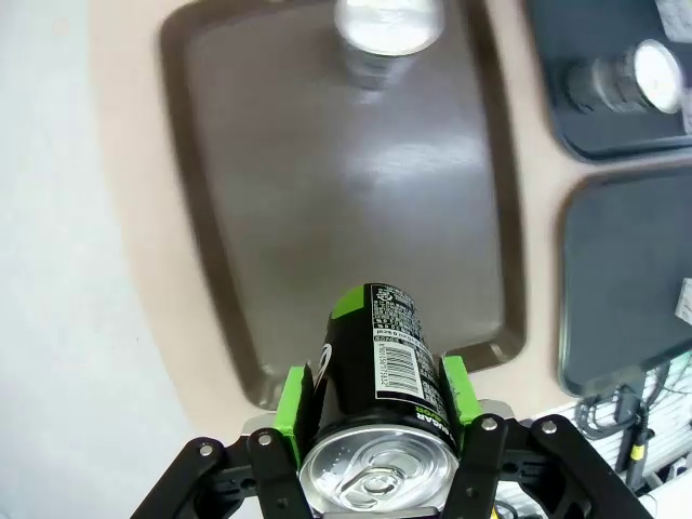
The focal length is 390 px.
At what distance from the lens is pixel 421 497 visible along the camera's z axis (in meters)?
0.107

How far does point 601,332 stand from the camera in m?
0.391

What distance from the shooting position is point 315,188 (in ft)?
1.083

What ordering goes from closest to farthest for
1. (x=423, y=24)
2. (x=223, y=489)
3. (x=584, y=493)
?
(x=584, y=493), (x=223, y=489), (x=423, y=24)

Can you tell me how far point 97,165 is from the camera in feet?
1.034

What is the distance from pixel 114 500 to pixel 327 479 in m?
0.607

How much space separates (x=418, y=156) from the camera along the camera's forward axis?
32.3 centimetres

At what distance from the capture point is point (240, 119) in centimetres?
30.7

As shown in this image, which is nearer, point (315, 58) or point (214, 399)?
point (315, 58)

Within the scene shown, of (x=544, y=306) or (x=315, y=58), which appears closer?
(x=315, y=58)

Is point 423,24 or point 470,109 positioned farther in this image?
point 470,109

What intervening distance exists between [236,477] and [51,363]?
1.534 ft

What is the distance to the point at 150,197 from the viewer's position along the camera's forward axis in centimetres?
32.9

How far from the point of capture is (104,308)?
36.5 centimetres

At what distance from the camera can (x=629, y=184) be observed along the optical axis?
334 mm

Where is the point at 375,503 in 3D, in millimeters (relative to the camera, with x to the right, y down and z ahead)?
(7, 70, 108)

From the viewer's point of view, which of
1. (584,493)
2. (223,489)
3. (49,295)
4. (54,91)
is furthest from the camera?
(49,295)

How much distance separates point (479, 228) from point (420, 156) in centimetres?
8.7

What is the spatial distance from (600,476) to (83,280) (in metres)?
0.453

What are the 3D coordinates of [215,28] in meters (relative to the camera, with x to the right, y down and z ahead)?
(-0.121, -0.219, 0.278)

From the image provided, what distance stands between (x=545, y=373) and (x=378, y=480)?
373mm

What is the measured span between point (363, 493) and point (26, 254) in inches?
18.11

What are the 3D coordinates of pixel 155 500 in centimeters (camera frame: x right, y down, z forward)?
(-4.7, 5.3, 7.4)
